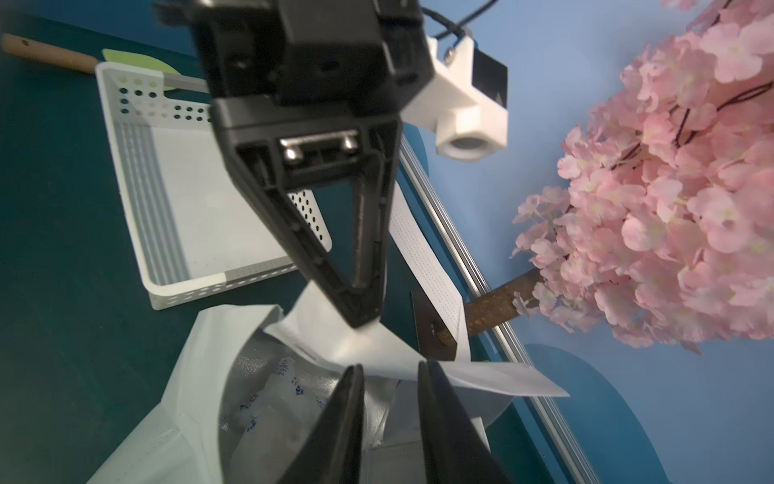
[request] how far forward along the tool axis is the white perforated basket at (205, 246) relative to the finger tips
Roughly is fine. Reply in plain English.
[reply] About 10 in.
[request] How far apart sideways are the gripper tips and the white perforated basket, and in what direction? Roughly is fine. Reply in plain English.
[reply] Estimate: 10 in to the left.
